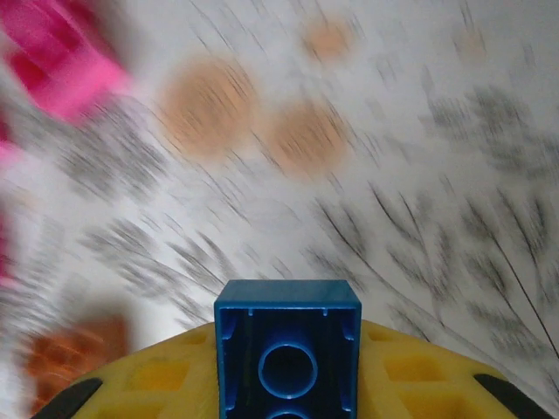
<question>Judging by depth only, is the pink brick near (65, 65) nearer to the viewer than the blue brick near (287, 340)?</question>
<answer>no</answer>
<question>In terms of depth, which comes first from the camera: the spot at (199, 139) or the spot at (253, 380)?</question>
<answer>the spot at (253, 380)</answer>
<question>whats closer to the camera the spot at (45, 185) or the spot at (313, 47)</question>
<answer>the spot at (313, 47)</answer>
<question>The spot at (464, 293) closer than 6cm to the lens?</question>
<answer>no</answer>
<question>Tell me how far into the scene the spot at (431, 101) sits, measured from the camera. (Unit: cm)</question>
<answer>around 11.7cm</answer>
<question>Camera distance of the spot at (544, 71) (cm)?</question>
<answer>around 11.0cm</answer>
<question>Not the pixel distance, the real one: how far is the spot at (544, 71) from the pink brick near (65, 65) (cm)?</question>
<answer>around 16.6cm</answer>
